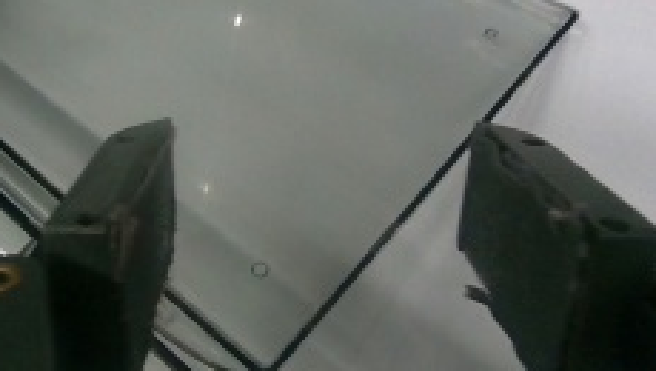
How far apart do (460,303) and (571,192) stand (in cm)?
6.5

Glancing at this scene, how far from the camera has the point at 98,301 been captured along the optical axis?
68 millimetres

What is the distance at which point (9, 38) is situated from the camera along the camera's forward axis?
18.5cm

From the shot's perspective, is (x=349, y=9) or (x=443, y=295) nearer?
(x=443, y=295)

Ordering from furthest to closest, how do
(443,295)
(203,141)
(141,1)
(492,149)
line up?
(141,1), (203,141), (443,295), (492,149)

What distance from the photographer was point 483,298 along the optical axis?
0.14m

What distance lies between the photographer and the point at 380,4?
17.6 centimetres

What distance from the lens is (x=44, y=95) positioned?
17.5 cm

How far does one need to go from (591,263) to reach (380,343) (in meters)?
0.07

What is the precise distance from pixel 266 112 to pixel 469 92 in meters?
0.05

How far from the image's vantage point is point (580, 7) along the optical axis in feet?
0.55

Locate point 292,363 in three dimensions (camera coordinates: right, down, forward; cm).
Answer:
(-0.8, 3.9, 14.0)

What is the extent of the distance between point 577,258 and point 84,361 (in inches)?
2.29

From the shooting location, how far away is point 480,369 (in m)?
0.14

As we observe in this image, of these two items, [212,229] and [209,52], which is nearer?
[212,229]

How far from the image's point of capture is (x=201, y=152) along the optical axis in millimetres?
162

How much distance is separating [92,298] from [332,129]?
0.332 feet

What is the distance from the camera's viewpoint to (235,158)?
16.1 centimetres

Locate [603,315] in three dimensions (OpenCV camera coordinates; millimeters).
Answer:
(32, 15, 77)

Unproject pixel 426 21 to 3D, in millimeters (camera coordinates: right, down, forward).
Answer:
(27, -45, 172)

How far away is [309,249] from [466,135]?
4.8cm

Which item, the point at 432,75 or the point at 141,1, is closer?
the point at 432,75

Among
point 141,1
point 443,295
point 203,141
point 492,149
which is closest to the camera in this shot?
point 492,149
